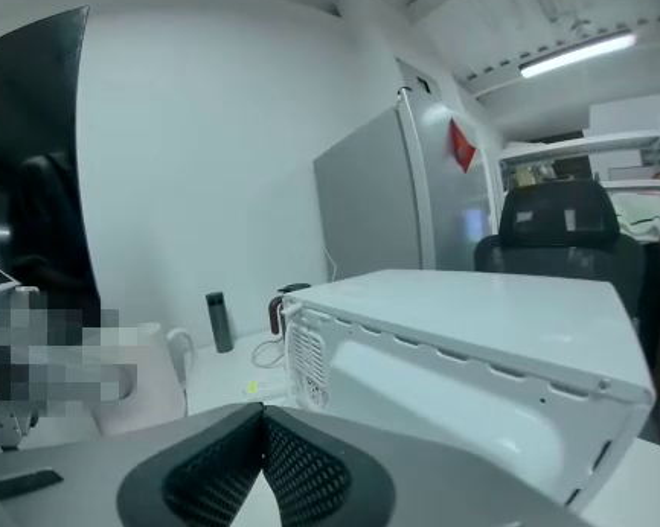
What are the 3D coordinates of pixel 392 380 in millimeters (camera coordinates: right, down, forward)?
(63, 107, 205)

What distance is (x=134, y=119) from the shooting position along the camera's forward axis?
0.62 meters

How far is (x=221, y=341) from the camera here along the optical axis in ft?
2.36

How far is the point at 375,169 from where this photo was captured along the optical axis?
791 mm

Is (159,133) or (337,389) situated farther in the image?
(159,133)

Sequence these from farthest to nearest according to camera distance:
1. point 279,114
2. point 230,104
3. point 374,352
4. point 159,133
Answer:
point 279,114, point 230,104, point 159,133, point 374,352

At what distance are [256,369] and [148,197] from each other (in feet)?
2.41

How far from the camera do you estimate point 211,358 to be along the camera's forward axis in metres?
0.68

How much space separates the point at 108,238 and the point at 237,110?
0.76 meters

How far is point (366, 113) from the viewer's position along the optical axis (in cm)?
130.2

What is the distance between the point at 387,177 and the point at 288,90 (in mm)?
732

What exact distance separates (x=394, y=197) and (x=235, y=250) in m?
0.61

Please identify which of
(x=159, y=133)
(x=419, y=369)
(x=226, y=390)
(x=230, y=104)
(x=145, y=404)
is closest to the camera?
(x=145, y=404)

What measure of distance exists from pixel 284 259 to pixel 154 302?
1.854 ft

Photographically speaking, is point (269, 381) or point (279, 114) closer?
point (269, 381)

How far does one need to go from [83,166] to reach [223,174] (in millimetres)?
556

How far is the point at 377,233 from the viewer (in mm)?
837

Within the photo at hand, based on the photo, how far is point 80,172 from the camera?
0.51 meters

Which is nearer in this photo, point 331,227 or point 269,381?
point 269,381

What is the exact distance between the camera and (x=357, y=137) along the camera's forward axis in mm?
824

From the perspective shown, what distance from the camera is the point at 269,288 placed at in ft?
3.12

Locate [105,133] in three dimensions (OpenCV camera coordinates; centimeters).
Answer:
(-79.2, -54.7, 55.8)

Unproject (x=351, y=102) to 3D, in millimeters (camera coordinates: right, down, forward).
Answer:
(162, -917, 1242)
